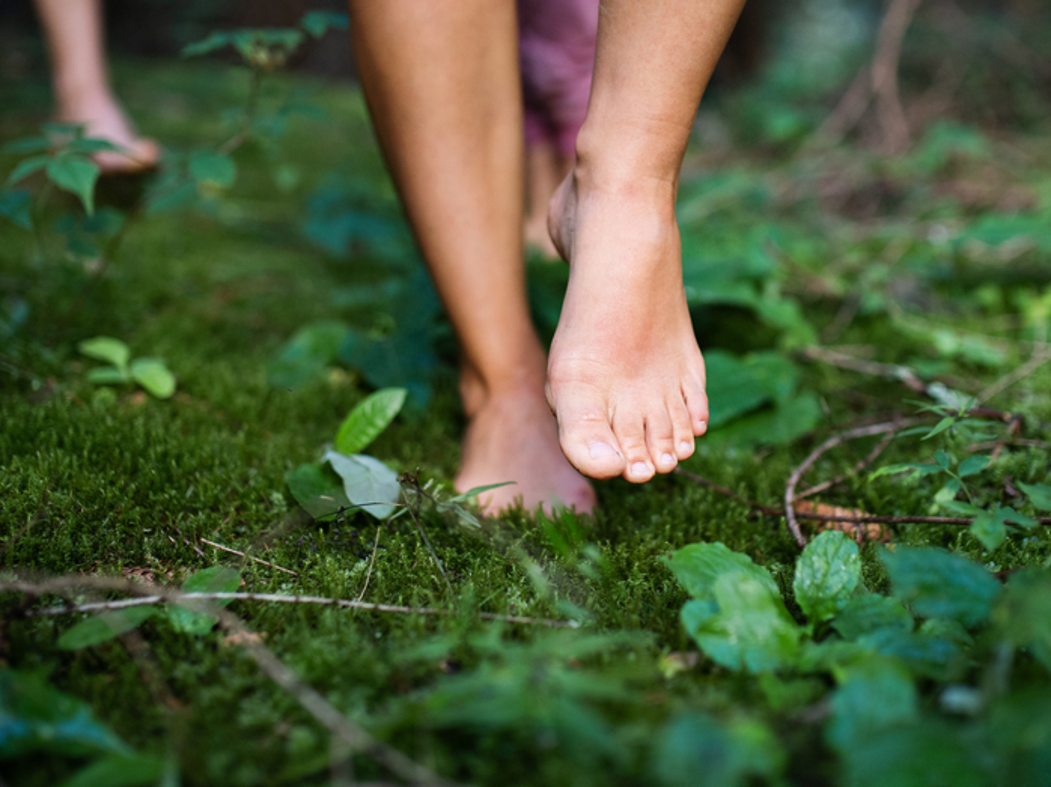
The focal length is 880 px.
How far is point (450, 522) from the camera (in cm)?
54.0
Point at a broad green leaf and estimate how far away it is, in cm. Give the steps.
Position in the image: (743, 625)
Endpoints: (691, 601), (795, 652)
Span in the image = √((795 - 691)² + (652 - 601)²) = 116 px
Real span ≈ 5.5 cm
Depth = focal length · real span / span in the image = 880 · 5.5 / 116 = 41.7 cm
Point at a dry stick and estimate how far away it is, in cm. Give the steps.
Position in the image: (286, 601)
Endpoints: (33, 614), (575, 623)
Span in the image = √((575 - 33)² + (623 - 614)²) = 542 px
Real span ≈ 26.4 cm
Depth = focal length · real span / span in the image = 880 · 26.4 / 542 = 42.9 cm
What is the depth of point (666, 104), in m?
0.541
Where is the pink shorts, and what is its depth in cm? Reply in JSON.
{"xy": [554, 36], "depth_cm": 99.4}
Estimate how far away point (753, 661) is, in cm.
40.5
